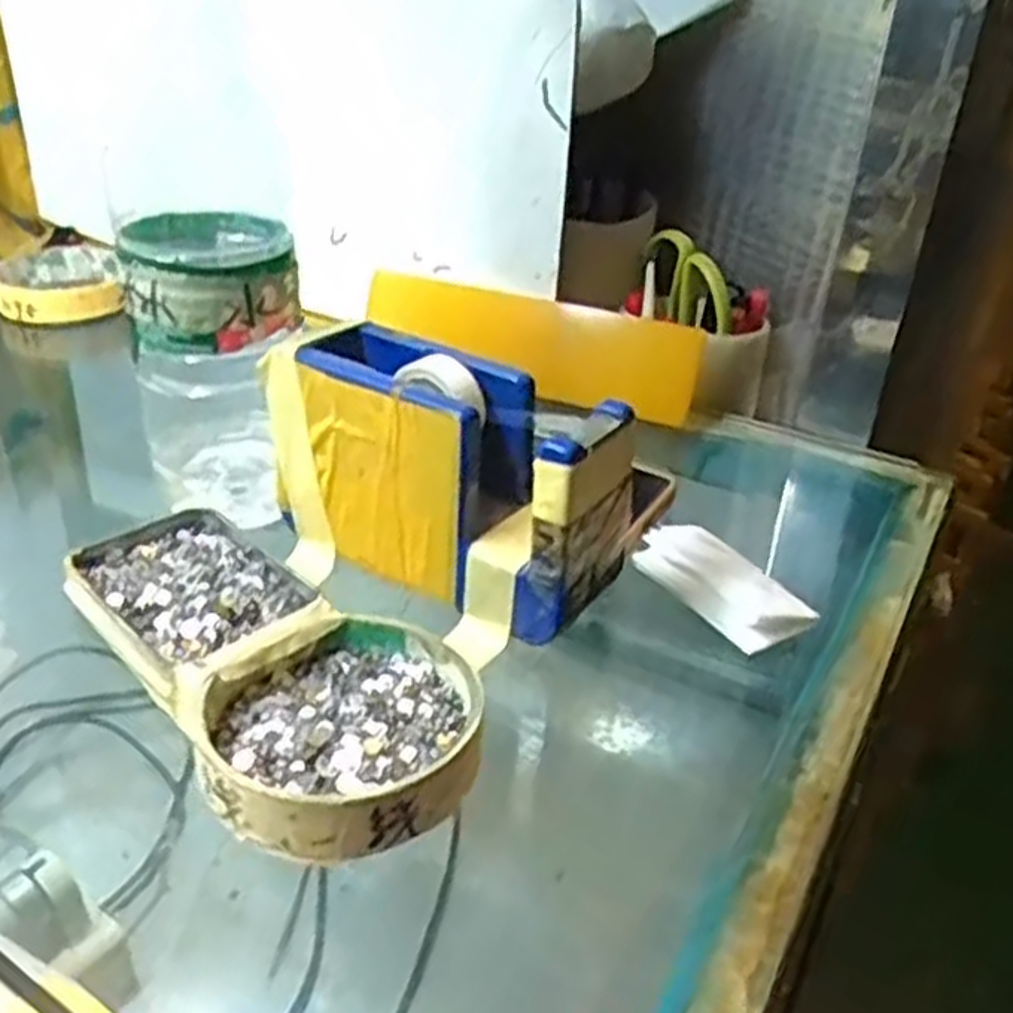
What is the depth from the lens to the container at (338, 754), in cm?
30.0
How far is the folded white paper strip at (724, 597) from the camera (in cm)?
38.6
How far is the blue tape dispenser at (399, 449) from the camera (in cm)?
37.6
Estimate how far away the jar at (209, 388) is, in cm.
39.5
